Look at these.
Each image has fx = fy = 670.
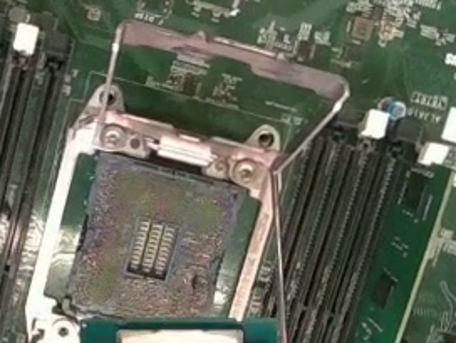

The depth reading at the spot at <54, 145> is 8.8 inches.
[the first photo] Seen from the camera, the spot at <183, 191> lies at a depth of 9.0 inches.
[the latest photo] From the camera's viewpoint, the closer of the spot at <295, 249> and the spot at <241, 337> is the spot at <241, 337>.
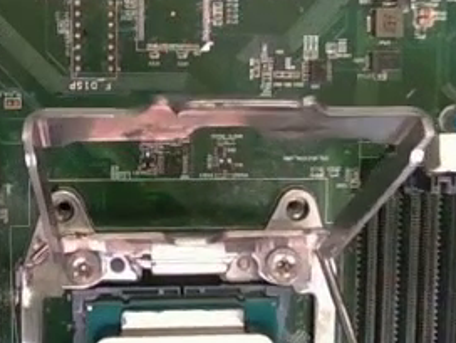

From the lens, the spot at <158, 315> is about 6.1 inches away.
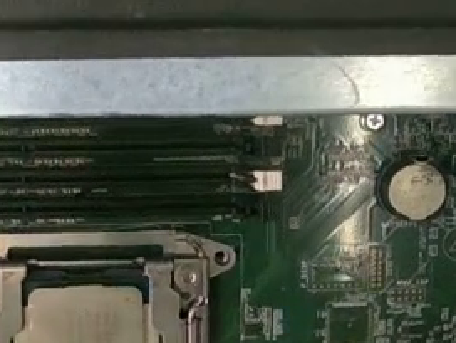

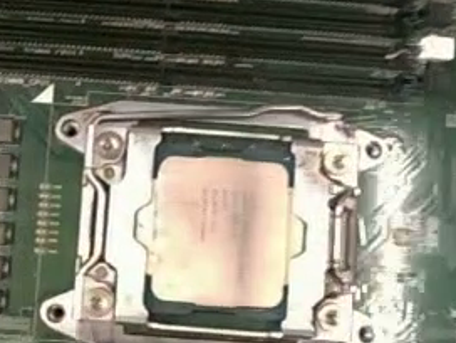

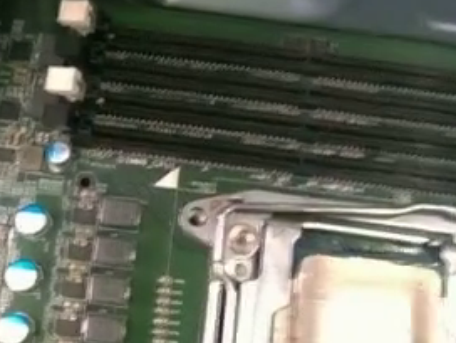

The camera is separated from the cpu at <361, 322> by 7.2 inches.
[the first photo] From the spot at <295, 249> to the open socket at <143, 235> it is 2.1 inches.
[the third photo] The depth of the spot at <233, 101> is 3.1 inches.
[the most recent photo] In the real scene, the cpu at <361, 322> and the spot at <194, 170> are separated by 2.4 inches, point to point.
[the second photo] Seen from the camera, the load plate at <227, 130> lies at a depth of 6.4 inches.
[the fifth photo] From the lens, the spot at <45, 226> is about 6.9 inches away.
